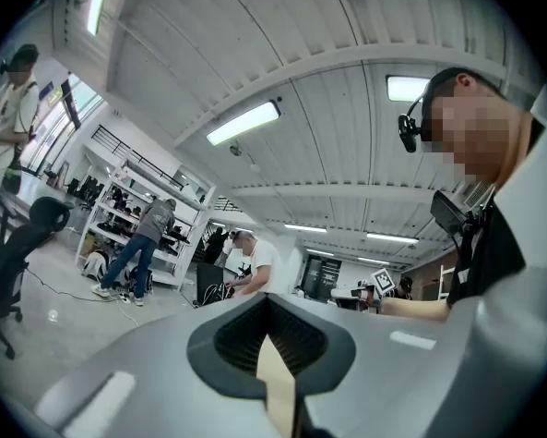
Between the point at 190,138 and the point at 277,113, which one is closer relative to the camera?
the point at 277,113

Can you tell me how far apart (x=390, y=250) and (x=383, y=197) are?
325.7 cm

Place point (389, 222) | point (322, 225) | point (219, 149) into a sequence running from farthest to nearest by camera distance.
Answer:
point (322, 225) > point (389, 222) > point (219, 149)

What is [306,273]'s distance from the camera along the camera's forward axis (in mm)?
5226

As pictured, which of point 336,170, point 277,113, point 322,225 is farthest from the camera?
point 322,225

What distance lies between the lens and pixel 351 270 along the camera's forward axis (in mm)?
4823

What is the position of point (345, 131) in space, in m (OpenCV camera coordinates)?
(0.873, -1.048, 1.440)

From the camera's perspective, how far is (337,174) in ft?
7.02

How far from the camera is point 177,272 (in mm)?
2510

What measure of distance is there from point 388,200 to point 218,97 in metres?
3.15

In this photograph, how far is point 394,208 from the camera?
2251mm

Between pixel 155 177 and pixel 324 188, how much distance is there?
298.6 centimetres

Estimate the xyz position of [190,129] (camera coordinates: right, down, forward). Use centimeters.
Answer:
(-132.4, -146.8, 183.1)

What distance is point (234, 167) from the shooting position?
285.1 centimetres

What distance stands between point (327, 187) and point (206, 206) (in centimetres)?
249.9

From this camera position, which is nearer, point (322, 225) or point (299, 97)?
point (299, 97)

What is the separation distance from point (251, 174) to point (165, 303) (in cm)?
289.9

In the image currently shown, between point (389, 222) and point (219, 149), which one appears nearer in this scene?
point (219, 149)

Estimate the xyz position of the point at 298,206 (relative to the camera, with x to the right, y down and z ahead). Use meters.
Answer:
(0.642, -0.322, 3.567)

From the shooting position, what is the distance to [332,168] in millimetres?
2061

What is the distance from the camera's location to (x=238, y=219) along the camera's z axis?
17.697 feet

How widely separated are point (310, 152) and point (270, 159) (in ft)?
2.35

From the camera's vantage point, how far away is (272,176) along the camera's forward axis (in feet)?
9.16
